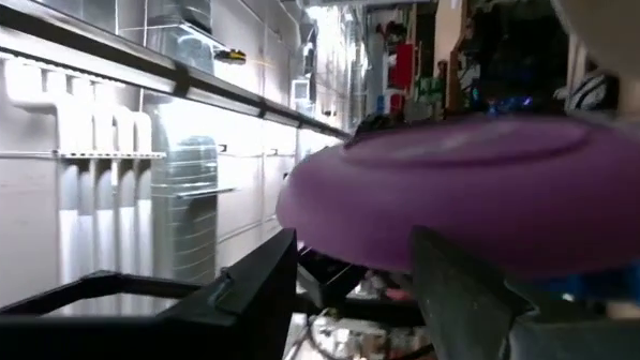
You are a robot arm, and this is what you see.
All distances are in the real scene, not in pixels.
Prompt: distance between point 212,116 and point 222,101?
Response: 0.58 m or so.

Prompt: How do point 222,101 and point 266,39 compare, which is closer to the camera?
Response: Point 222,101, I think.

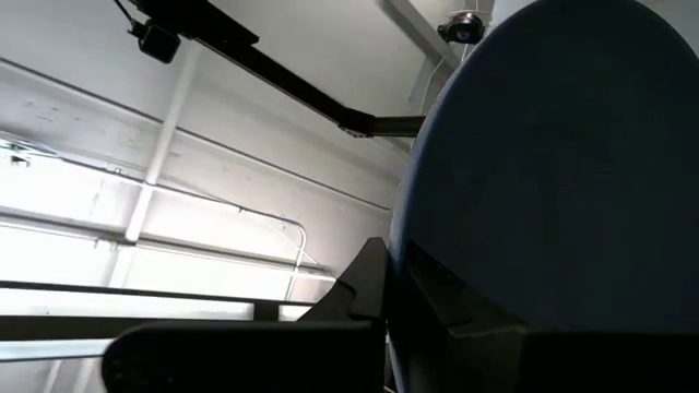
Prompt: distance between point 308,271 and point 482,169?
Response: 2.37 m or so.

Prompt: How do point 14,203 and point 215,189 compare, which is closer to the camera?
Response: Point 14,203, I think.

